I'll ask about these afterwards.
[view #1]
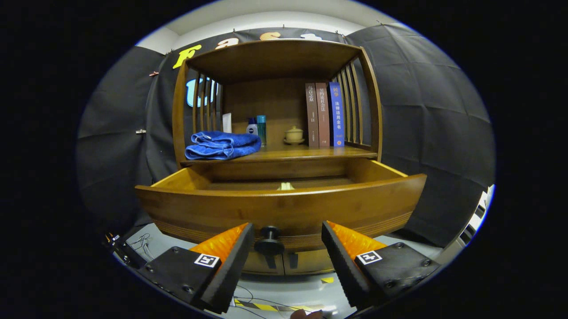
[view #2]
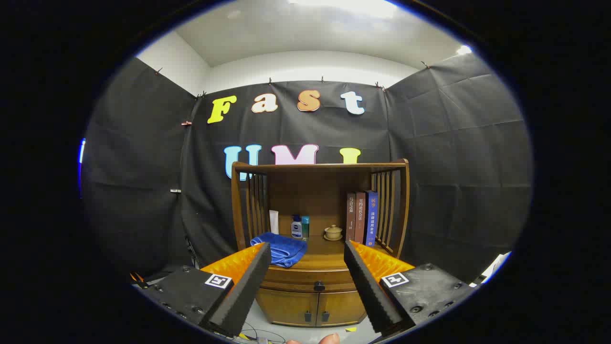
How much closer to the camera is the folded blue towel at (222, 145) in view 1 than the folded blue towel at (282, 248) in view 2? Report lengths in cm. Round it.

16 cm.

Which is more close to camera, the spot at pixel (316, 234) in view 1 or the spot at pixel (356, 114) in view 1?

The spot at pixel (316, 234) in view 1.

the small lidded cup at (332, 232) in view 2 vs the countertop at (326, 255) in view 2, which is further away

The small lidded cup.

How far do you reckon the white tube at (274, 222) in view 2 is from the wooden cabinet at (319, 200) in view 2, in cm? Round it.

26 cm.

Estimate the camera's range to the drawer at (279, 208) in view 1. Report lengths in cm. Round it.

17 cm.

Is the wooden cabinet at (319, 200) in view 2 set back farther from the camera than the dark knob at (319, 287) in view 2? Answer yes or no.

Yes.

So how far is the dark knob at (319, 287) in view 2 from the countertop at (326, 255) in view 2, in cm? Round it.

16 cm.

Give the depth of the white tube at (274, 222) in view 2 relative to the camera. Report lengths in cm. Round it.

73 cm.

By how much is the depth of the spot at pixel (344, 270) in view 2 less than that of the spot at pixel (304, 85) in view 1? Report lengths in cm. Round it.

17 cm.

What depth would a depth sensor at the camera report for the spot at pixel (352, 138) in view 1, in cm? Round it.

48 cm.

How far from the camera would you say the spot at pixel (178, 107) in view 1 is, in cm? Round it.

29 cm.

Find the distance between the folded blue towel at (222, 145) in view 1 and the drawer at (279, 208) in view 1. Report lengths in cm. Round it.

27 cm.

